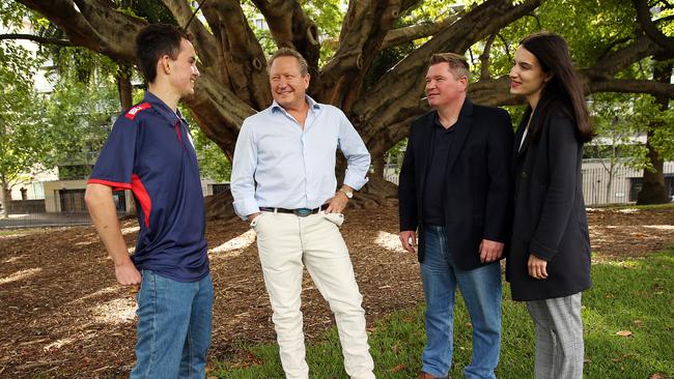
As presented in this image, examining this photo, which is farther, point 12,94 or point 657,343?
point 12,94

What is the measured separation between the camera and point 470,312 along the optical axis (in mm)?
3391

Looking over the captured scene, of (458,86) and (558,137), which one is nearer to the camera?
(558,137)

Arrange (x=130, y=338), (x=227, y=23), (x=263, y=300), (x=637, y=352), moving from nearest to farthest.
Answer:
(x=637, y=352)
(x=130, y=338)
(x=263, y=300)
(x=227, y=23)

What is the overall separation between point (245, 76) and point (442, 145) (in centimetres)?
797

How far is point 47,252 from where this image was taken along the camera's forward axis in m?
9.82

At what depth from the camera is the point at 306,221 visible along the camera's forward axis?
3326 mm

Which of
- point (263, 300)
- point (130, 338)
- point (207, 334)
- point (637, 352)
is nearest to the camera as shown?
point (207, 334)

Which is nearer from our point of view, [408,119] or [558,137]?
[558,137]

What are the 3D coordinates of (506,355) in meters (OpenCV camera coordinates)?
(1.36, 1.33, 3.86)

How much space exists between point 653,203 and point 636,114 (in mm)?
4201

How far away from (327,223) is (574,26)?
14.2m

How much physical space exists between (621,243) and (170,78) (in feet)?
27.8

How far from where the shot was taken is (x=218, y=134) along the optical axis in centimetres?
1053

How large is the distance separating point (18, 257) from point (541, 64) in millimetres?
10338

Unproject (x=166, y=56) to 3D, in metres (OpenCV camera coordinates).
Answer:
(-0.91, -0.71, 2.57)

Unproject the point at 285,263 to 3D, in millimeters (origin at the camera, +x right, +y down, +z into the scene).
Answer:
(-351, 507, 3305)

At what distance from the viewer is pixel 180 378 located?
9.38ft

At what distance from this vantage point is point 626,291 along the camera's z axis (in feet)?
18.0

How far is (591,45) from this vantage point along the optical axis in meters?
15.1

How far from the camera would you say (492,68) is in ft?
60.3

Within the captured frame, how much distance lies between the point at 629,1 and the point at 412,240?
11975mm

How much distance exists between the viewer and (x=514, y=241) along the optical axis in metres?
2.72
